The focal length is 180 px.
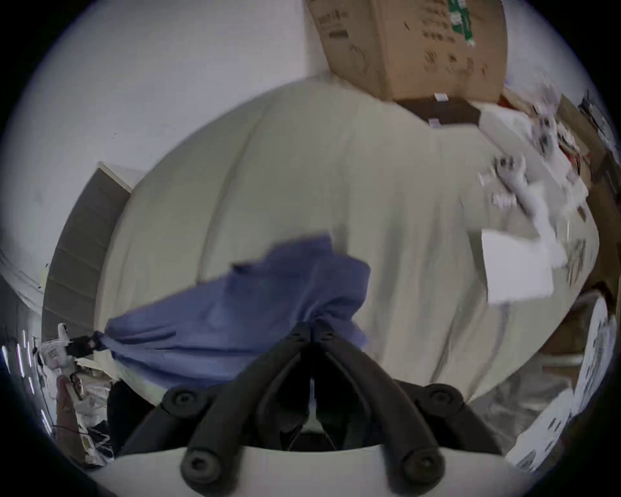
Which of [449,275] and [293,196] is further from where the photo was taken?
[293,196]

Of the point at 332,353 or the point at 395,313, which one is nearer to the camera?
the point at 332,353

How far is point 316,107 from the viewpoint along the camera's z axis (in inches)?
16.42

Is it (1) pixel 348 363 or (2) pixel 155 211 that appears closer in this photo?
(1) pixel 348 363

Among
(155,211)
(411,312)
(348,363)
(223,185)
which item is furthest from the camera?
(155,211)

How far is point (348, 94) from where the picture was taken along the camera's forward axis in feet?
1.383

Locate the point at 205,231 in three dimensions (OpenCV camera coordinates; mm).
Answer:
(-195, -32, 306)

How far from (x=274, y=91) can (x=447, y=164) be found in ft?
2.668

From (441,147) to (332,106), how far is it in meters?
0.309

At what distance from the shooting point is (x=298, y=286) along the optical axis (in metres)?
0.205

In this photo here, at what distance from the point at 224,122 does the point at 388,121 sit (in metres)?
0.662

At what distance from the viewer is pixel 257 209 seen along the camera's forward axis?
0.943 ft

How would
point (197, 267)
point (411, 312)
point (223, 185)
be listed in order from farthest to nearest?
point (223, 185) → point (197, 267) → point (411, 312)

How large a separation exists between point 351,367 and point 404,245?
0.561ft

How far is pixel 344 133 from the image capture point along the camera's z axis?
323 millimetres

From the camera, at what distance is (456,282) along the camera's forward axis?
6.28 inches

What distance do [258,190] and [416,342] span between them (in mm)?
323

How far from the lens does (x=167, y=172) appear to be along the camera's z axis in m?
0.589

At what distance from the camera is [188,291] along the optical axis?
0.257 m

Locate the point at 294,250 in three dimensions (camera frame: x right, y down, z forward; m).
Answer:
(-0.020, 0.003, 0.230)

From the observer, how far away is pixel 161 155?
2.610 ft

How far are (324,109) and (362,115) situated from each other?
119mm

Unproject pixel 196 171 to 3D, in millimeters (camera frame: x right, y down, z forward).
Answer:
(-341, -233, 452)
